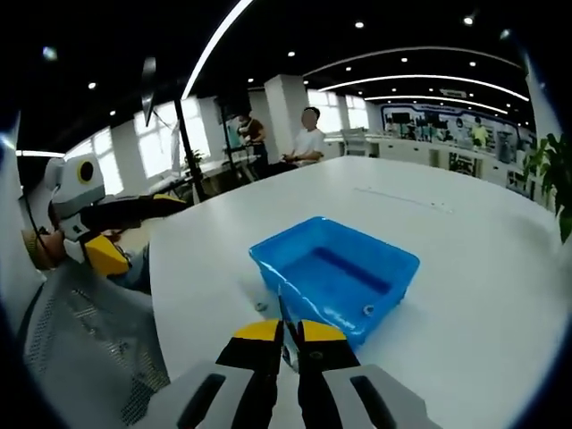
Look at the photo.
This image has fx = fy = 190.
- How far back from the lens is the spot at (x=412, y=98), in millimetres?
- 4085 mm.
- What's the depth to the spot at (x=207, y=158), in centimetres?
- 392.6 cm.
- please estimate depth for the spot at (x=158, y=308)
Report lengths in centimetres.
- 21.7 cm.
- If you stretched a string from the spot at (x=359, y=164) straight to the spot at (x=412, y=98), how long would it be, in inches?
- 247.8 in.
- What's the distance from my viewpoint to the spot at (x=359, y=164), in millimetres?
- 854 mm.
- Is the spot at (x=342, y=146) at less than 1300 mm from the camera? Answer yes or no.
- No.
